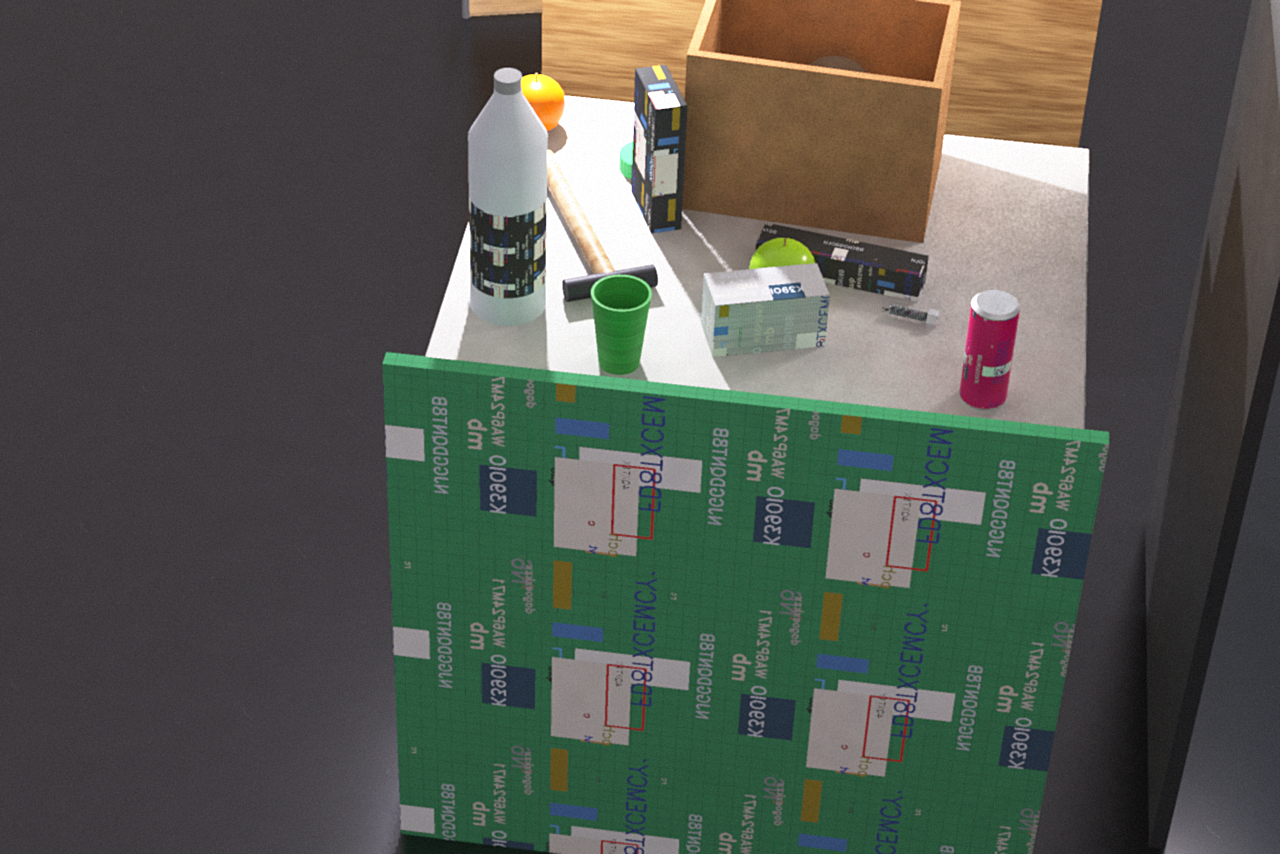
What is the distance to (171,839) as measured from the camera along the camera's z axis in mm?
3293

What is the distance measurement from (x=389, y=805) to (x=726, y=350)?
75.5cm

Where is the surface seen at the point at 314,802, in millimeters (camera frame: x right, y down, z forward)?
(-406, 469, 3347)

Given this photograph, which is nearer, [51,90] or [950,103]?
[950,103]

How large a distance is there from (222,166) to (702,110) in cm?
144.5

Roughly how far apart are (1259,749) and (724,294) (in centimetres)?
100.9

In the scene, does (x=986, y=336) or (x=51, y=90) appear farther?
(x=51, y=90)

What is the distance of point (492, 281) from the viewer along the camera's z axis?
3.05 meters

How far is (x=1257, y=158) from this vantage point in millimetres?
3041

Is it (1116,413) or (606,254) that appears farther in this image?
(1116,413)

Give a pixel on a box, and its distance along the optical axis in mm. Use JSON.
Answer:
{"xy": [858, 262], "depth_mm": 3136}

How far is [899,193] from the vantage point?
319.7 centimetres

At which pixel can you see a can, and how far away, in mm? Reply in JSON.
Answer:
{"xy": [989, 349], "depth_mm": 2935}

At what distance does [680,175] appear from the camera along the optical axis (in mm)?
3188

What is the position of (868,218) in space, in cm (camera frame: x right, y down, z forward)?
(27.5, -25.1, 322.8)

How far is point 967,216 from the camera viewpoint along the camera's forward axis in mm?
3281

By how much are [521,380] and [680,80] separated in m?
1.08

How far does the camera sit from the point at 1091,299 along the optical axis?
4.20m

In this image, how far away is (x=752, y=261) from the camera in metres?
3.11
